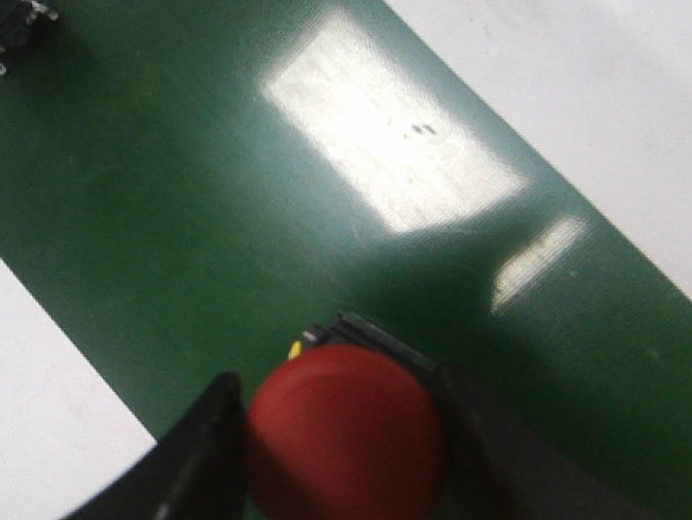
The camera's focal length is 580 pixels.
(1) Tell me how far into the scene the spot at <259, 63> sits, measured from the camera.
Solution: Approximately 6.2 inches.
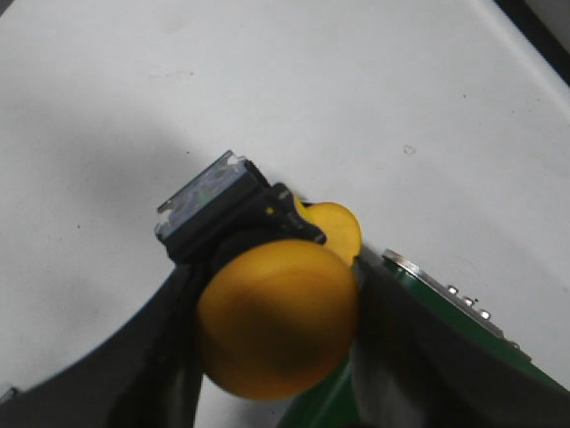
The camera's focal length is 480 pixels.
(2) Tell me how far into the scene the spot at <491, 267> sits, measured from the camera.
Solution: Approximately 14.0 inches.
